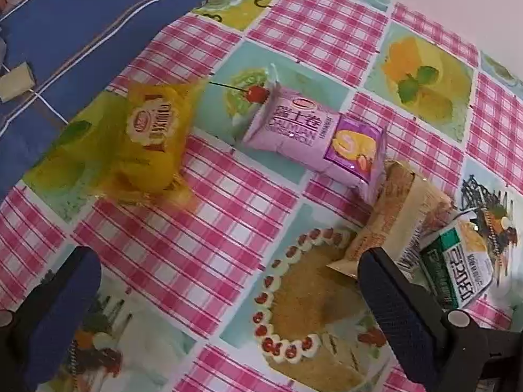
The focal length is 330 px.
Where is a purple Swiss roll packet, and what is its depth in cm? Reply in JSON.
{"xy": [342, 147], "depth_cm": 21.7}
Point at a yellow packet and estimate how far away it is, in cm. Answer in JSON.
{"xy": [143, 171], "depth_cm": 19.6}
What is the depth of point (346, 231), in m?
0.22
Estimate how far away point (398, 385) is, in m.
0.17
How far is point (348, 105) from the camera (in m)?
0.28
